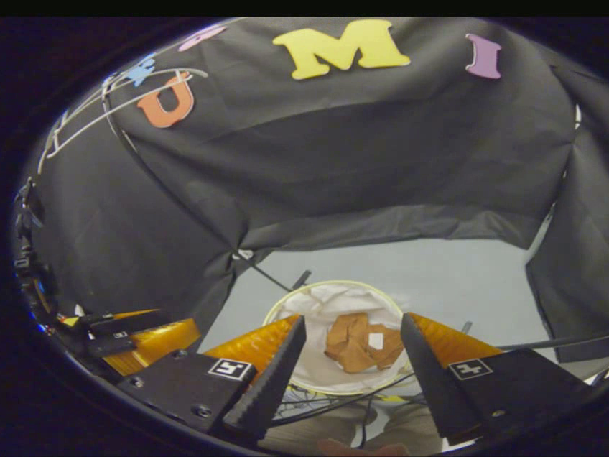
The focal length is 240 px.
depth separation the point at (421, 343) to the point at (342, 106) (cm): 44.7
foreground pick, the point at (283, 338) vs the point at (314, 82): point at (283, 338)
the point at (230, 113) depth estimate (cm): 53.4
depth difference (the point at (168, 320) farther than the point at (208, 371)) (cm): 92.8
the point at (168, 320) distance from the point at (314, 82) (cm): 133.9
